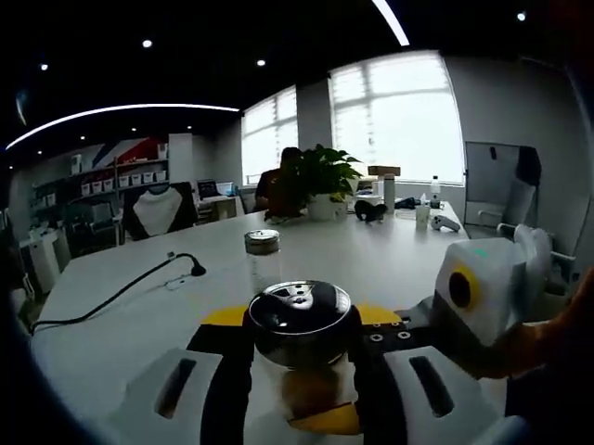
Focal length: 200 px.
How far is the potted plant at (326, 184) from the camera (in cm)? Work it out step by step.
Physical span: about 29.4 cm
Opposite edges: (295, 161), (344, 198)
Apparent span = sqrt((344 - 295)^2 + (198 - 161)^2) = 61 px
Distance = focal length * physical span / apparent span = 200 * 29.4 / 61 = 96.4 cm
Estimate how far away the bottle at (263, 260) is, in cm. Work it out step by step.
Physical span: about 4.7 cm
Opposite edges: (249, 262), (281, 259)
Apparent span = sqrt((281 - 249)^2 + (262 - 259)^2) = 32 px
Distance = focal length * physical span / apparent span = 200 * 4.7 / 32 = 29.4 cm
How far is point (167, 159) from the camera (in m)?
3.777
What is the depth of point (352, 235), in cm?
68.2
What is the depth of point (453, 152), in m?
1.632
